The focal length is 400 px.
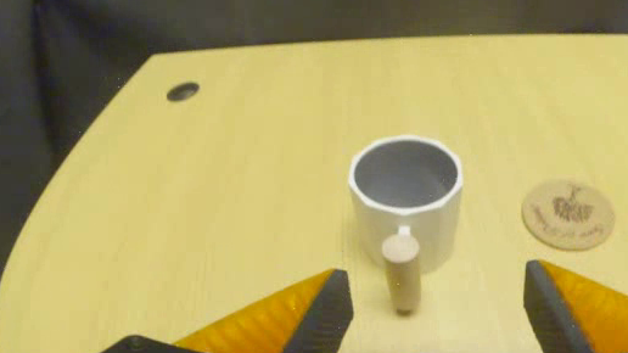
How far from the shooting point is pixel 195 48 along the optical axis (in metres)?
0.680

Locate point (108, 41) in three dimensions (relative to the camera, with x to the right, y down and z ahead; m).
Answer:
(-0.457, -0.280, 0.707)

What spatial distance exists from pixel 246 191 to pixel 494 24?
1.654 ft

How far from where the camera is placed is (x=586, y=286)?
102 millimetres

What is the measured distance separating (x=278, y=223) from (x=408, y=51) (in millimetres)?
394

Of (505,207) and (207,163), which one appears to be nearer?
(505,207)

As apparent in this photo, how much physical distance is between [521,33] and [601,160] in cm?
34.6

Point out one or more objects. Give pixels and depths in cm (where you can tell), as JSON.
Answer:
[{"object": "cup", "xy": [407, 211]}, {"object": "stubby handle", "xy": [402, 269], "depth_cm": 21.7}, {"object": "desk", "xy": [226, 134], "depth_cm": 49.6}]

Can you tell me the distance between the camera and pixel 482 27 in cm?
56.6

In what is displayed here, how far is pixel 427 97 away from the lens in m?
0.494

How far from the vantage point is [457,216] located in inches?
10.94

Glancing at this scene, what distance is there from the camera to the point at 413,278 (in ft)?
0.756

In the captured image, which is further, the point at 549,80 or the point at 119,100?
the point at 119,100

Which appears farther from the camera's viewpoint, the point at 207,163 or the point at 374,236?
the point at 207,163

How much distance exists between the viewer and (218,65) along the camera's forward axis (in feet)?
2.121

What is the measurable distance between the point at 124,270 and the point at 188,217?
9.8 cm

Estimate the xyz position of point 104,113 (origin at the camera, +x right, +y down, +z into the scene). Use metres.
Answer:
(-0.365, -0.093, 0.592)

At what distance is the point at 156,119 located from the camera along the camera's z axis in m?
0.547
